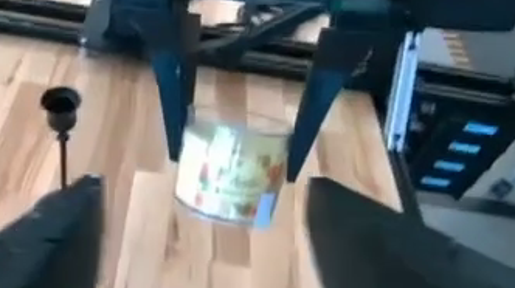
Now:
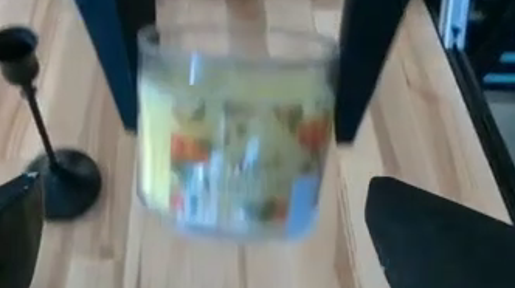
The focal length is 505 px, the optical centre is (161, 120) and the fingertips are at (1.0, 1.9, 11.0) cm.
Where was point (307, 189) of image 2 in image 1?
[268, 202]
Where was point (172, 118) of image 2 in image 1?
[203, 153]
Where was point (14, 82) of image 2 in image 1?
[55, 129]
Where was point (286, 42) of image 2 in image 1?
[267, 122]
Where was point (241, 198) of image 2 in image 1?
[233, 201]
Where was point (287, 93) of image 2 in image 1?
[264, 148]
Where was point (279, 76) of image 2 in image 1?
[261, 139]
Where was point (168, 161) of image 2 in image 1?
[197, 176]
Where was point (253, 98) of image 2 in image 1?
[246, 147]
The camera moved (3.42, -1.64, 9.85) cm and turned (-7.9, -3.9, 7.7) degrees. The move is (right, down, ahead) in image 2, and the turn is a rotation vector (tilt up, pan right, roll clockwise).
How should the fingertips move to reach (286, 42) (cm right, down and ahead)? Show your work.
Match in image 1: (267, 122)
Lens distortion: small, but there's too little parallax to triangulate reliably
Depth ≈ 13.5 cm
Right of the camera = (x − centre x) × depth ÷ focal length = (286 − 161) × 13.5 ÷ 505 = 3.3 cm
Down from the camera = (y − centre y) × depth ÷ focal length = (42 − 120) × 13.5 ÷ 505 = -2.1 cm
Offset = (right, down, depth) − fingertips = (3.3, -2.1, 13.5) − (1.0, 1.9, 11.0) = (2.3, -4.0, 2.5) cm
Would the fingertips close on that exact spot? no
